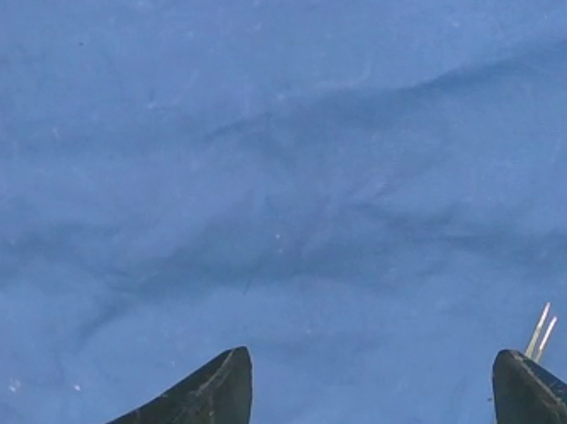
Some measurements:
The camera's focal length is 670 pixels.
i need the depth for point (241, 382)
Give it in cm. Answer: That's 14.0 centimetres.
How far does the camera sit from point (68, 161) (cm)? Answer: Roughly 31.2 centimetres.
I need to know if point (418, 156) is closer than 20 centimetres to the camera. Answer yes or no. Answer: No.
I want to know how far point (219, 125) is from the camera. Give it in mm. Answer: I'd estimate 296 millimetres.
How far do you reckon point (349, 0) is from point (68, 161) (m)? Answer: They're about 0.141 metres apart.
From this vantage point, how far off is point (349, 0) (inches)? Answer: I'd say 11.0 inches.
